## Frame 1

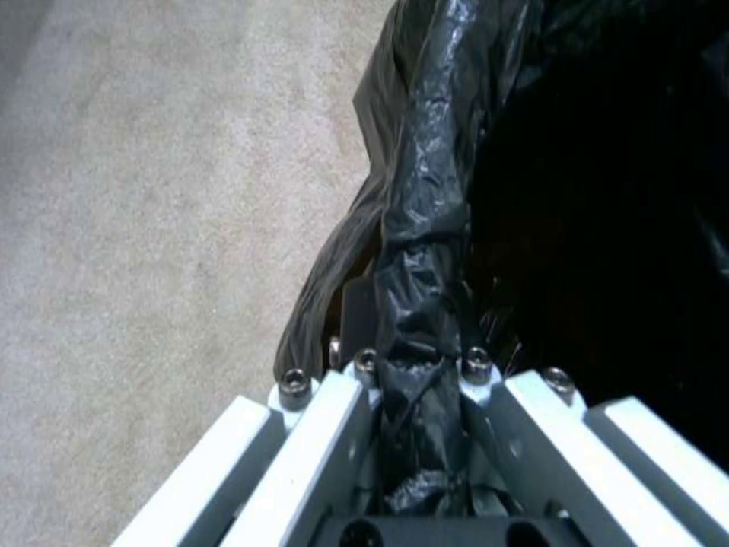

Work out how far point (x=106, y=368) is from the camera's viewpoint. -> 46.2 centimetres.
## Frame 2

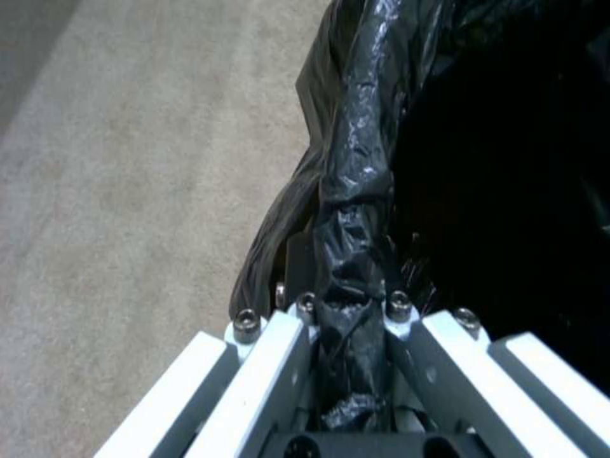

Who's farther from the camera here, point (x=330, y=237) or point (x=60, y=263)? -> That would be point (x=60, y=263).
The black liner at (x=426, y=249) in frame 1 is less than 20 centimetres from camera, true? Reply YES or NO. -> YES
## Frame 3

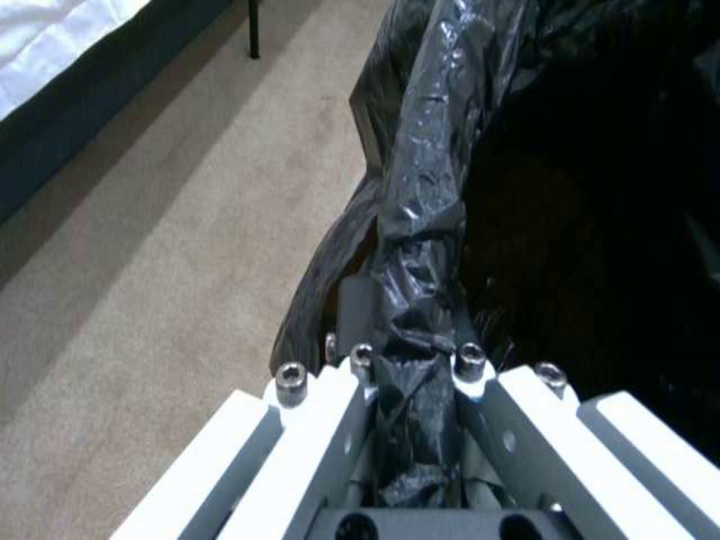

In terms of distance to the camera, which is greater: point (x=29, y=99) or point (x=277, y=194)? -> It's point (x=277, y=194).
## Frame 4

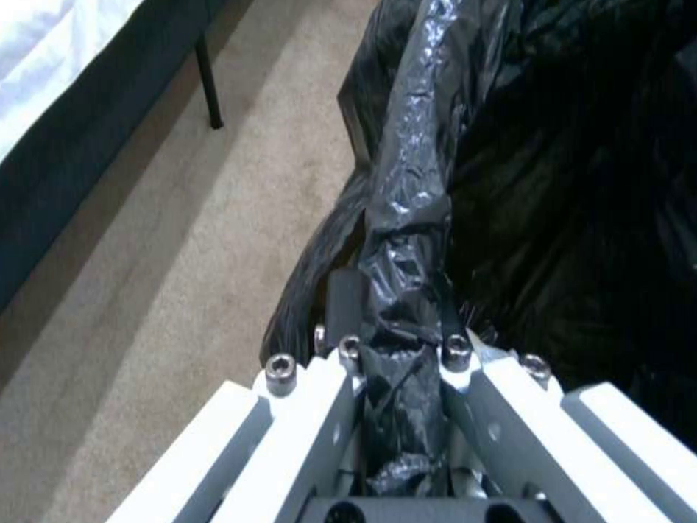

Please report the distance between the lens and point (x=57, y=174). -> I'd say 41.3 centimetres.
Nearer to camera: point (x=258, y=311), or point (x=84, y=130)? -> I'd say point (x=84, y=130).
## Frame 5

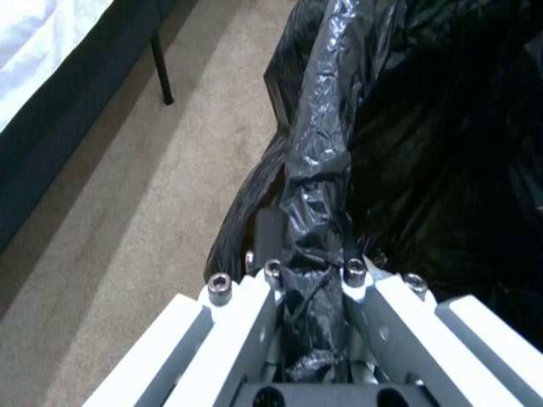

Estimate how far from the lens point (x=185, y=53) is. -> That's 94.1 centimetres.
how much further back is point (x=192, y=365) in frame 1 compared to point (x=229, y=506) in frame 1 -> Around 40.6 centimetres, I think.
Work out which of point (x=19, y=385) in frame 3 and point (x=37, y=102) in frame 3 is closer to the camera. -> point (x=37, y=102) in frame 3
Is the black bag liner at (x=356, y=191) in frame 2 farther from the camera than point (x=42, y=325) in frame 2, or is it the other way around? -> Point (x=42, y=325) in frame 2 is more distant.
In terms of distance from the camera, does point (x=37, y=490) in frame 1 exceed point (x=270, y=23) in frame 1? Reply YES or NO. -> NO
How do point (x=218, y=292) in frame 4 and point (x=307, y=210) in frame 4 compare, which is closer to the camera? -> point (x=218, y=292) in frame 4
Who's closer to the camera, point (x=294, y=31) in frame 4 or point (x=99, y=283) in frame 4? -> Point (x=99, y=283) in frame 4, I think.
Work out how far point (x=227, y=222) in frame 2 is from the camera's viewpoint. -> The camera is 52.2 centimetres from point (x=227, y=222) in frame 2.
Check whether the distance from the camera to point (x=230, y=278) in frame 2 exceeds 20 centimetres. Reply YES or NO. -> YES
